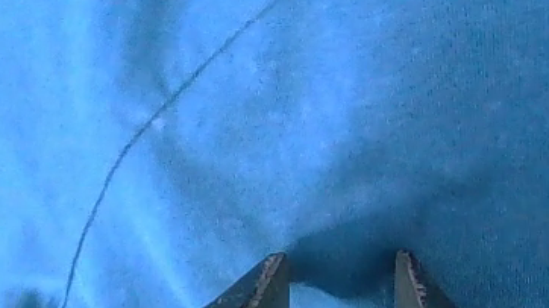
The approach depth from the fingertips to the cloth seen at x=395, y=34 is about 23 millimetres.
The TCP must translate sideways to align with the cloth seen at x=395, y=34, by 12 millimetres to the right.
